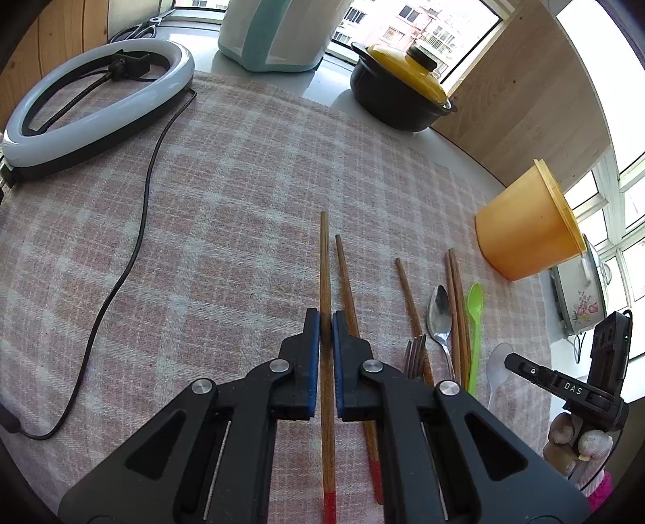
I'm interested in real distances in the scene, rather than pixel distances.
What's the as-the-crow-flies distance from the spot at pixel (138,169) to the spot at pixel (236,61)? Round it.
Somewhere around 23 centimetres.
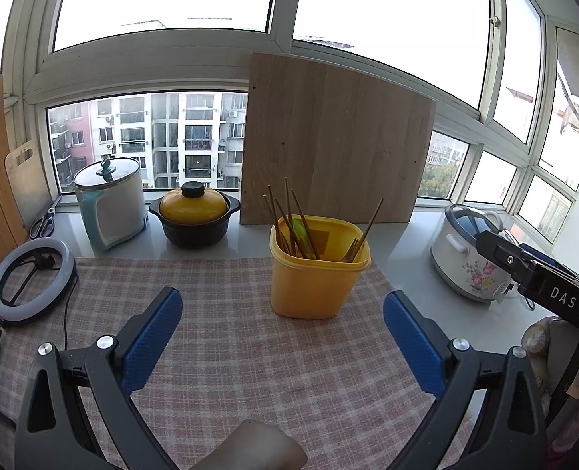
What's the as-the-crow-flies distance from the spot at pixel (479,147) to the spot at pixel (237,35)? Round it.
Somewhere around 100 centimetres.
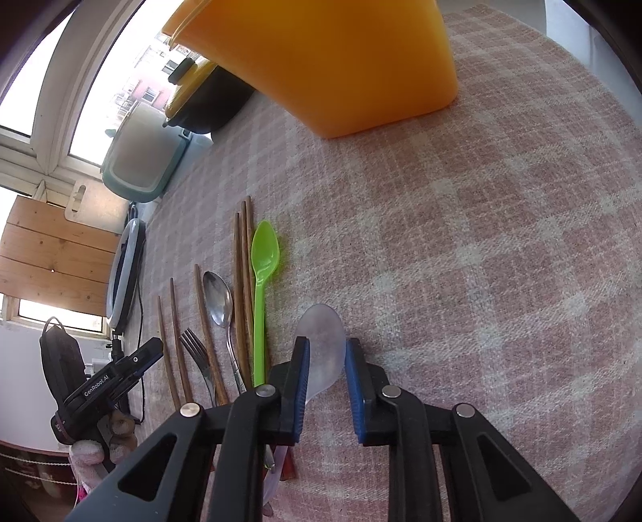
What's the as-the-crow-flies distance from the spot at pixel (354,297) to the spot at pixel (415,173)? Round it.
Somewhere around 8 centimetres.
